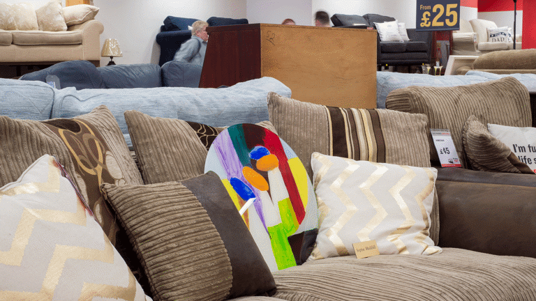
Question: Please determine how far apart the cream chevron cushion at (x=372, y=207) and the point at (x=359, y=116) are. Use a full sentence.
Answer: A string stretched from the cream chevron cushion at (x=372, y=207) to the point at (x=359, y=116) would measure 49.6 cm.

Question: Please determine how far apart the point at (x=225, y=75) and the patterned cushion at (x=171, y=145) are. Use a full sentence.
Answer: A string stretched from the point at (x=225, y=75) to the patterned cushion at (x=171, y=145) would measure 163.7 cm.

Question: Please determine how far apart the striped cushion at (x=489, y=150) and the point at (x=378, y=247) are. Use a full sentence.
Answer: A string stretched from the striped cushion at (x=489, y=150) to the point at (x=378, y=247) would measure 80.5 cm.

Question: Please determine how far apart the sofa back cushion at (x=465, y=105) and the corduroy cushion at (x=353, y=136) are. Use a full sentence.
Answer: A string stretched from the sofa back cushion at (x=465, y=105) to the corduroy cushion at (x=353, y=136) would measure 71.3 cm.

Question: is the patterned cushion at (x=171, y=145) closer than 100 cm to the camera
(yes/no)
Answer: No.

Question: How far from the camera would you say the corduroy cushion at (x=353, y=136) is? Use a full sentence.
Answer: The range from the camera to the corduroy cushion at (x=353, y=136) is 339.8 cm.

